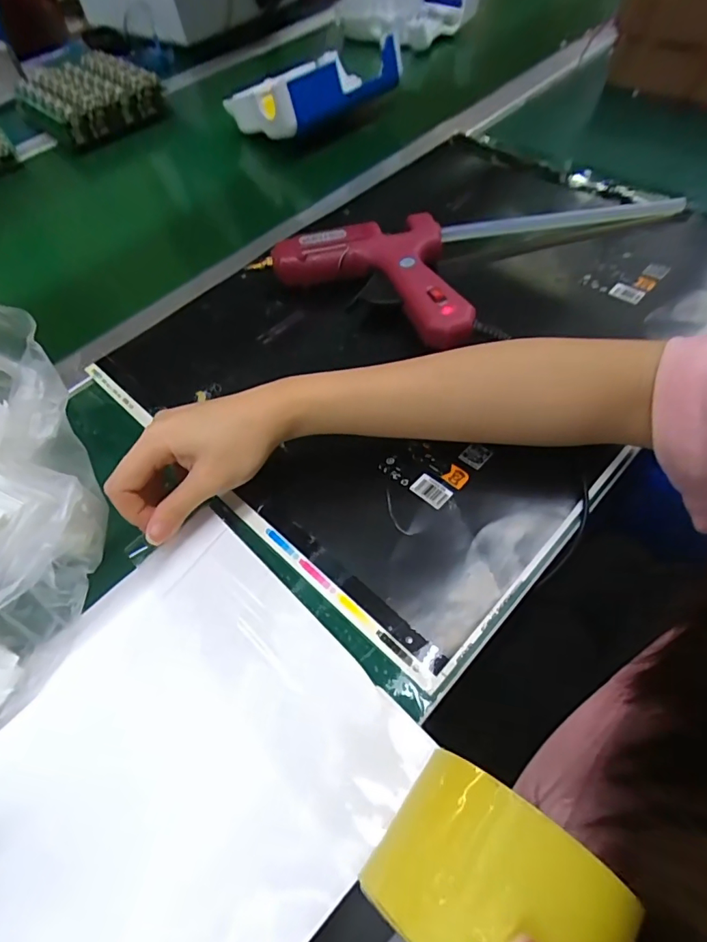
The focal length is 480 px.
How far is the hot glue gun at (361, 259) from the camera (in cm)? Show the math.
Opposite edges: (274, 245), (473, 334)
Real size ≈ 18.7 cm
Apparent size = √((473 - 274)² + (334 - 245)²) = 218 px
Distance = focal length × real size / apparent size = 480 × 18.7 / 218 = 41.2 cm
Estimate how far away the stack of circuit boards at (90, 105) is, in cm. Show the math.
Opposite edges: (36, 121), (153, 72)
Real size ≈ 17.9 cm
Apparent size = √((153 - 36)² + (121 - 72)²) = 127 px
Distance = focal length × real size / apparent size = 480 × 17.9 / 127 = 67.7 cm
